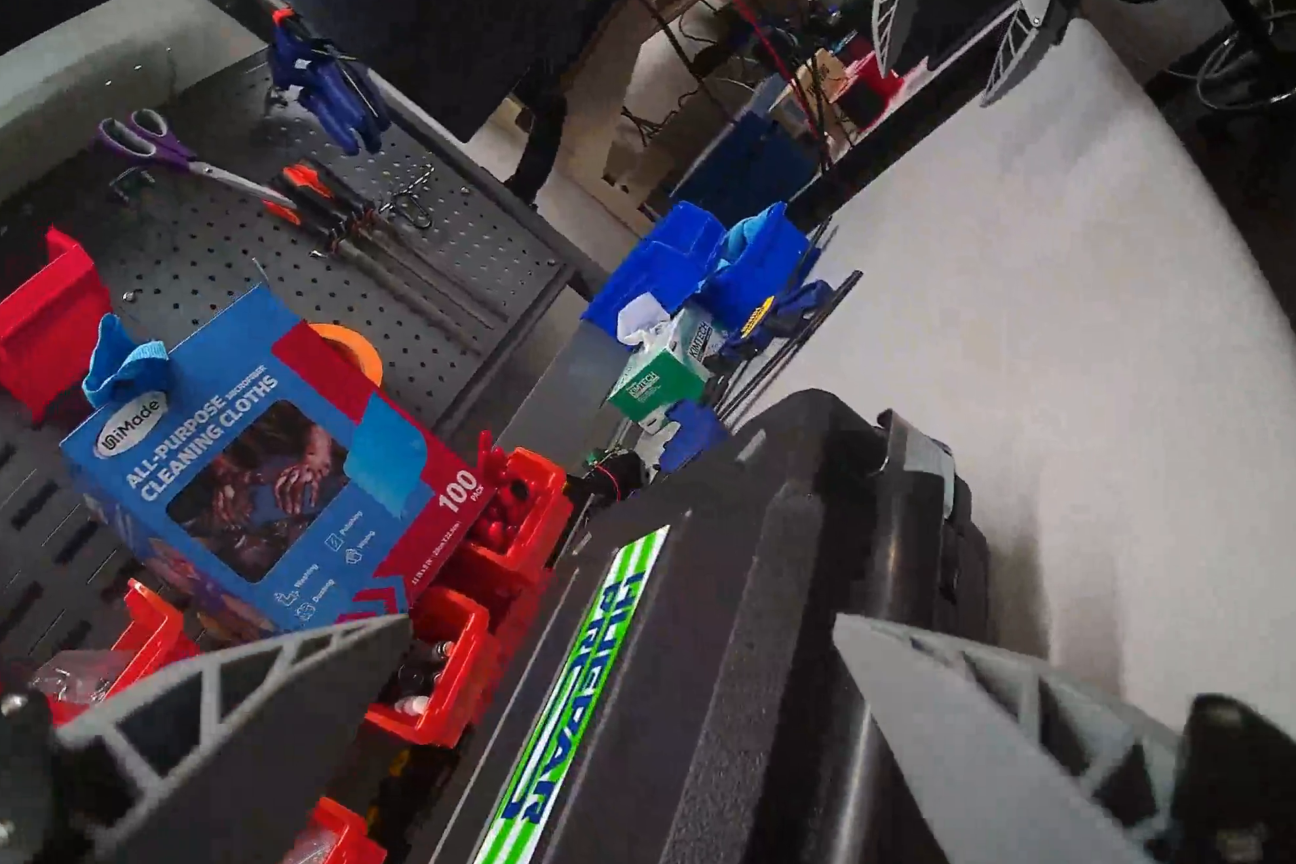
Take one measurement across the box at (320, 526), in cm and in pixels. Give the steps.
True size: about 21.6 cm
Edge pixels: (165, 389), (409, 605)
Size in pixels = sqrt((409 - 165)^2 + (605 - 389)^2) = 326 px
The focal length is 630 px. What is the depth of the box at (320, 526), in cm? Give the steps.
Depth = focal length * true size / size in pixels = 630 * 21.6 / 326 = 41.7 cm
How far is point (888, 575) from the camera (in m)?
0.165
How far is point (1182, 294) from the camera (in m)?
0.254
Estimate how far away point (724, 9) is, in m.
1.654
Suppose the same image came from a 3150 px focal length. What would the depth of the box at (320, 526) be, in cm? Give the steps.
Depth = focal length * true size / size in pixels = 3150 * 21.6 / 326 = 208.7 cm
